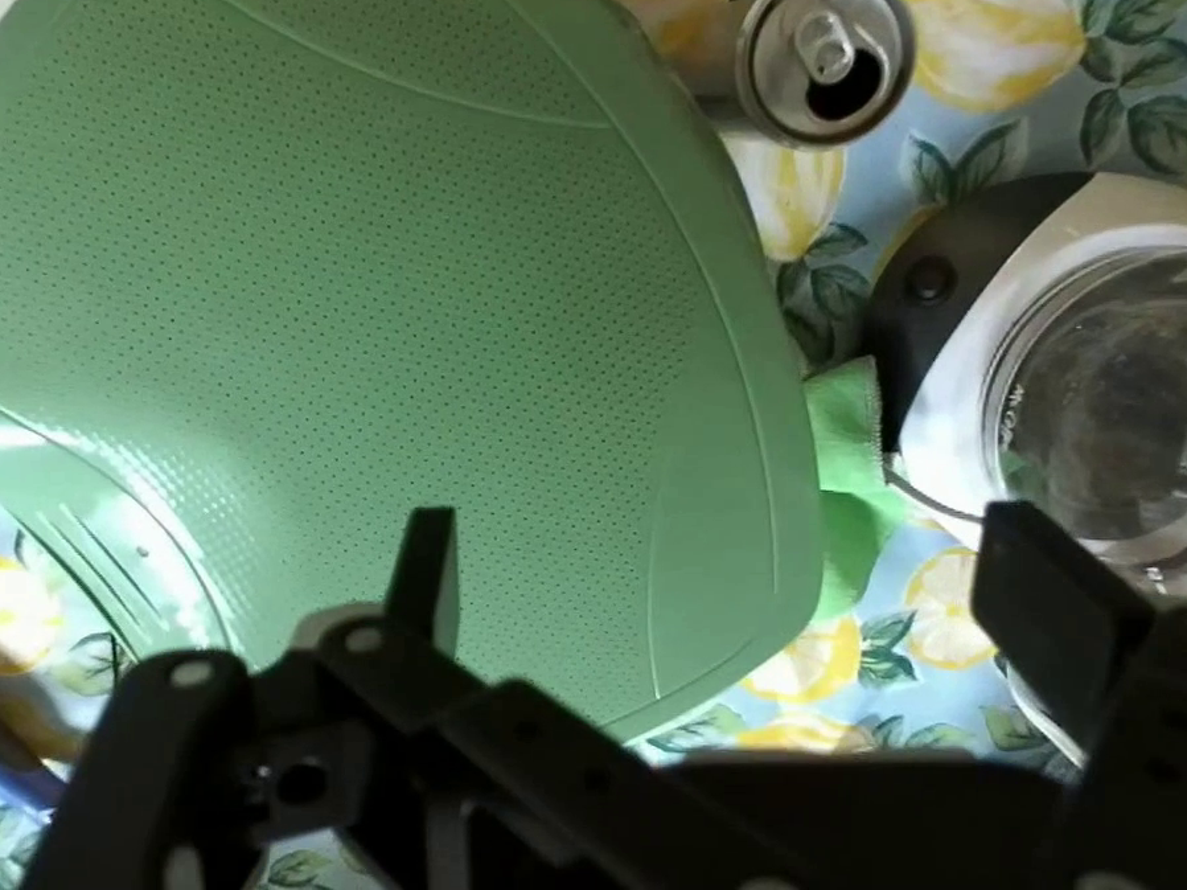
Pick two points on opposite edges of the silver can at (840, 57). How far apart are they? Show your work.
Physical size ≈ 5.8 cm
Edges: (735, 57), (914, 57)
Size in pixels = 914 − 735 = 179 px
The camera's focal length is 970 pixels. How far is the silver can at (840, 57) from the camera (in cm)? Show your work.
Distance from the camera = focal length × physical size / size in pixels = 970 × 5.8 / 179 = 31.4 cm
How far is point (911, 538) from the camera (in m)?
0.509
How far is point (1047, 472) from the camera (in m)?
0.440
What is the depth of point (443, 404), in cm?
24.6
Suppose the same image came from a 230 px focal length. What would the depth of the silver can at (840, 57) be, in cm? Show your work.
Distance from the camera = focal length × physical size / size in pixels = 230 × 5.8 / 179 = 7.5 cm
